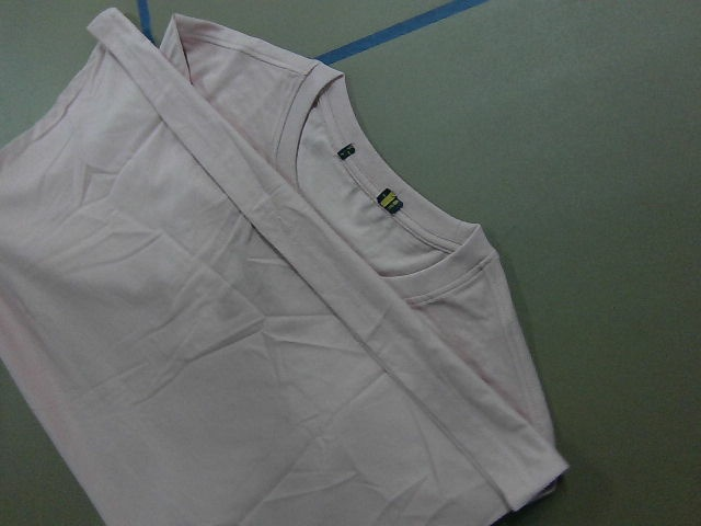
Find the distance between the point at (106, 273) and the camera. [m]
Estimated at 0.424 meters.
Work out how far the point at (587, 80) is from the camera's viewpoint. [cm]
32.8 centimeters or so.
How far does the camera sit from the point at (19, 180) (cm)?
Roughly 46.6 centimeters.
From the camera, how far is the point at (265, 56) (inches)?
That's 15.8 inches.
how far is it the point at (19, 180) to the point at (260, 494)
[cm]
Approximately 35.7 centimeters.
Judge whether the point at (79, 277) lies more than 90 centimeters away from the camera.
No
